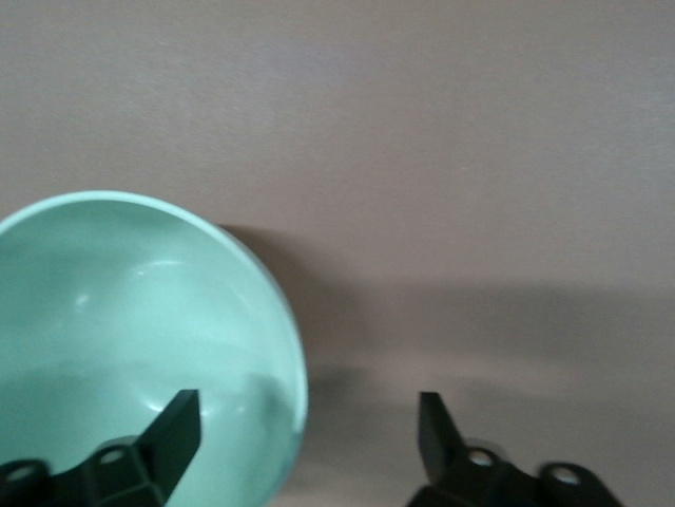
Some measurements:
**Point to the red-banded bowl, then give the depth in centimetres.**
no red-banded bowl visible

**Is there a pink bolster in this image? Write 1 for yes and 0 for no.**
0

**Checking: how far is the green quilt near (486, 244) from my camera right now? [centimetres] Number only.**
not in the image

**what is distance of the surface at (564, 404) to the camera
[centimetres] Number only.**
18.7

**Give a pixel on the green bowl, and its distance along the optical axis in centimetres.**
(127, 317), 19.4 centimetres

